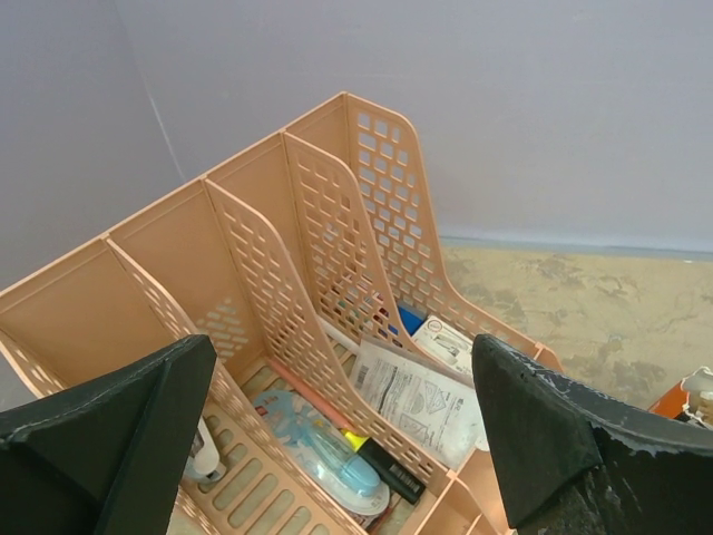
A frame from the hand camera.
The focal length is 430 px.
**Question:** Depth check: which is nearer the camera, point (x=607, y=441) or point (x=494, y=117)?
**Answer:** Point (x=607, y=441)

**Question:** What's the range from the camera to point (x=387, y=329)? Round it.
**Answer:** 0.46 m

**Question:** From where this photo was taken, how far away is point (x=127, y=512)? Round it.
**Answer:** 0.09 m

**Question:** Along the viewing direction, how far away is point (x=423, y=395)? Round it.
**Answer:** 0.42 m

